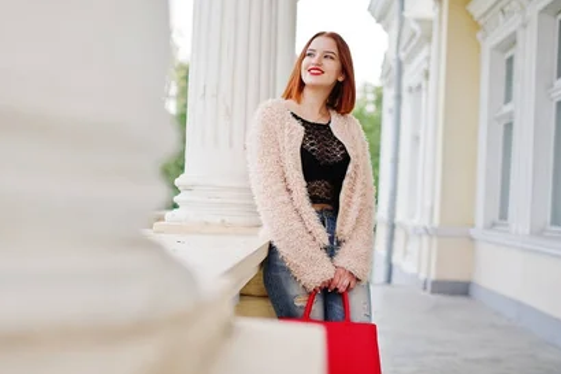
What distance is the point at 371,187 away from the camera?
8.40ft

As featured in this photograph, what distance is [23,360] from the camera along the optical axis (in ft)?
1.74

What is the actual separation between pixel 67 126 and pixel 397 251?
12.3 metres

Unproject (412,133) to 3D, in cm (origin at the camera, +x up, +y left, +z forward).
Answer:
(104, -256, 1250)

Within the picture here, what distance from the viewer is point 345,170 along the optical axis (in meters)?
2.56

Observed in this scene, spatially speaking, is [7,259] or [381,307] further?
[381,307]

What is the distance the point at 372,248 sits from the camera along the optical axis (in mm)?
2604

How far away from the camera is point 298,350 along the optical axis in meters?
0.97

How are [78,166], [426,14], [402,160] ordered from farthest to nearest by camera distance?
[402,160], [426,14], [78,166]

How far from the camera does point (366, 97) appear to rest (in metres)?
35.6

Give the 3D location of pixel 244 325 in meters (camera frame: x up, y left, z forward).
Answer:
(-0.24, 0.06, 1.09)

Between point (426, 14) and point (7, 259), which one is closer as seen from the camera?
point (7, 259)

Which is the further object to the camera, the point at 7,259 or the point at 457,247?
the point at 457,247

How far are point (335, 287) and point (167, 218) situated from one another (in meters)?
1.22

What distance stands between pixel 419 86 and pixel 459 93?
2726mm

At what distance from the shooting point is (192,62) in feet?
11.6

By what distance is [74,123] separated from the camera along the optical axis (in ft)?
2.05

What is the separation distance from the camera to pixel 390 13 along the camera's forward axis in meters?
14.5

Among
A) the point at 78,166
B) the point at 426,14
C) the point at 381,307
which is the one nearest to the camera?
the point at 78,166

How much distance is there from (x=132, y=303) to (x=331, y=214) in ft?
6.42

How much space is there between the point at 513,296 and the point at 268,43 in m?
5.11

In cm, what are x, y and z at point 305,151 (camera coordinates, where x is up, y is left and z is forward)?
(14, -10, 249)

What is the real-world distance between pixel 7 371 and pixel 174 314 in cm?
19
